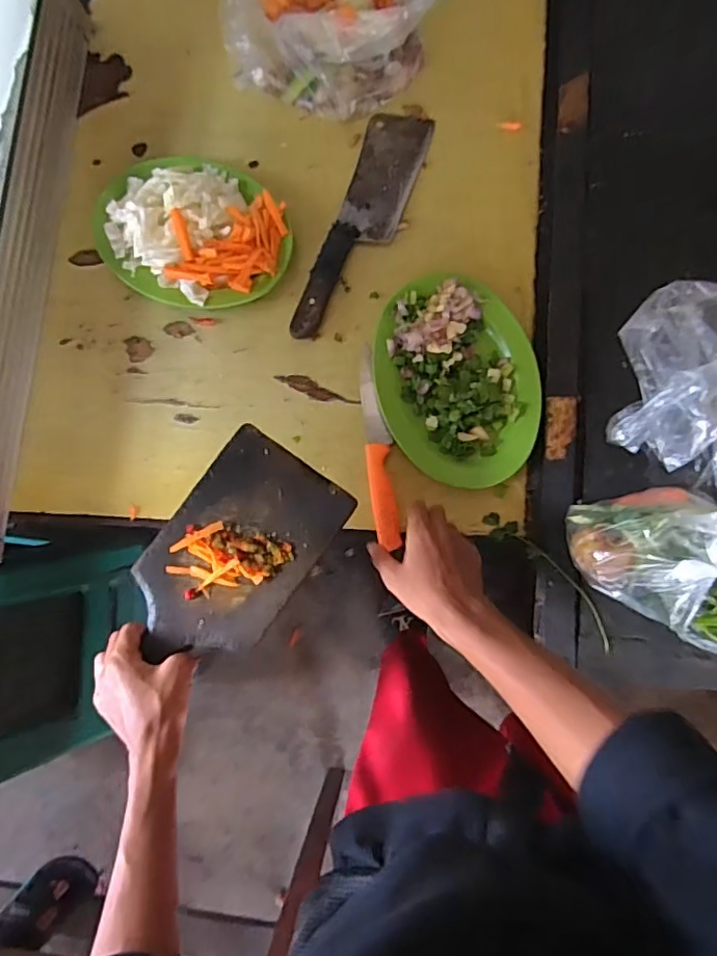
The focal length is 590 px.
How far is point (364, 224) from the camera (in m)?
0.691
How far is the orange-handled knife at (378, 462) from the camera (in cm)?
68.0
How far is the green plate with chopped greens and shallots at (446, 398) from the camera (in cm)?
65.8
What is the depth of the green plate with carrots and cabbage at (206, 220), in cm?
70.3
